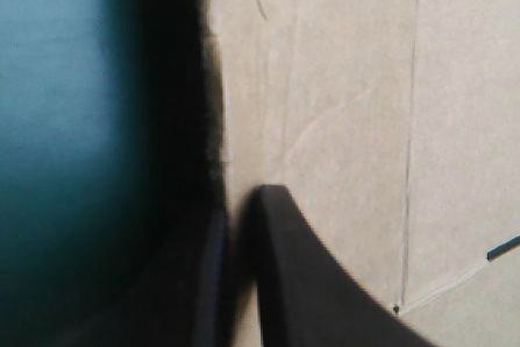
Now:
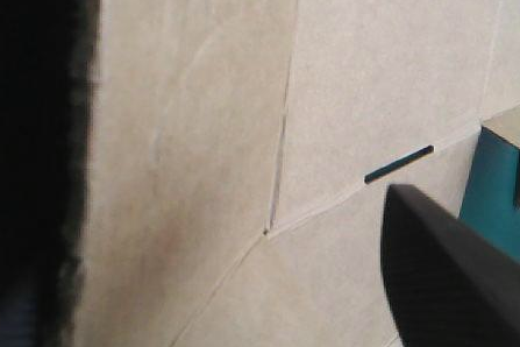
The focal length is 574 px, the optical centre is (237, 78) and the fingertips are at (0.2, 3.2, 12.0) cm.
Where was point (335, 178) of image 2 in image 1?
[459, 256]
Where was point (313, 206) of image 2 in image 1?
[440, 283]
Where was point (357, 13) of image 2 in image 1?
[467, 96]
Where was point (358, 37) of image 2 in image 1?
[470, 118]
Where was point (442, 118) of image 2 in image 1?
out of view
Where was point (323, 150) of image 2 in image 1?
[446, 228]
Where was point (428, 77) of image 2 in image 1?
out of view
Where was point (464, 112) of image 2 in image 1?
out of view
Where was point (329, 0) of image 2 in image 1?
[440, 86]
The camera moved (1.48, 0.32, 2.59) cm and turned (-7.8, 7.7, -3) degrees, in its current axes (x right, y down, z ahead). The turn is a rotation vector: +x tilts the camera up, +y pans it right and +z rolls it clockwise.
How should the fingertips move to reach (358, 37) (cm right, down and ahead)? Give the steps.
Same point in image 1: (470, 118)
Lens distortion: small, but there's too little parallax to triangulate reliably
Depth ≈ 19.7 cm
Right of the camera = (x − centre x) × depth ÷ focal length = (358 − 237) × 19.7 ÷ 574 = 4.2 cm
Down from the camera = (y − centre y) × depth ÷ focal length = (37 − 78) × 19.7 ÷ 574 = -1.4 cm
From the fingertips = (right, down, depth) − fingertips = (4.2, -1.4, 19.7) − (0.2, 3.2, 12.0) = (4.0, -4.6, 7.7) cm
Between the fingers? no
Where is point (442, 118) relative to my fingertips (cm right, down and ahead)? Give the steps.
Same point in image 1: out of view, so can't triangulate
Depth ≈ 27.3 cm
Right of the camera = (x − centre x) × depth ÷ focal length = (442 − 237) × 27.3 ÷ 574 = 9.8 cm
Down from the camera = (y − centre y) × depth ÷ focal length = (118 − 78) × 27.3 ÷ 574 = 1.9 cm
From the fingertips = (right, down, depth) − fingertips = (9.8, 1.9, 27.3) − (0.2, 3.2, 12.0) = (9.6, -1.3, 15.3) cm
Between the fingers? no
